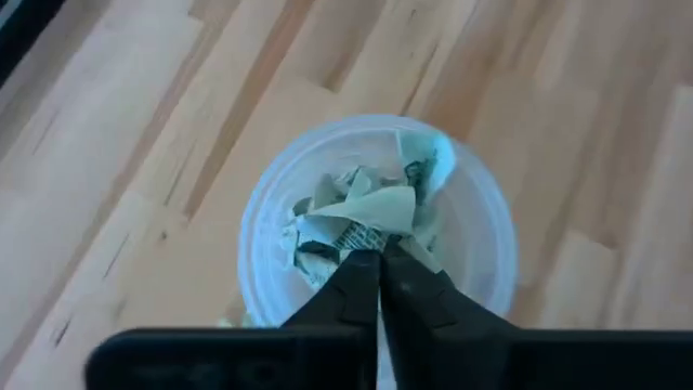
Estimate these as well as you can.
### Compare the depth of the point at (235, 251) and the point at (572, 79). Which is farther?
point at (572, 79)

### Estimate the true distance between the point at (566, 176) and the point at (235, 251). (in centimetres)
22.6

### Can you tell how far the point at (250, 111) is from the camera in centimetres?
22.5

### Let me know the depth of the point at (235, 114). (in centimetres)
22.4

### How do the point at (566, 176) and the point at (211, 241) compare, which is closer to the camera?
point at (211, 241)

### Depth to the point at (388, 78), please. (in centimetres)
23.9

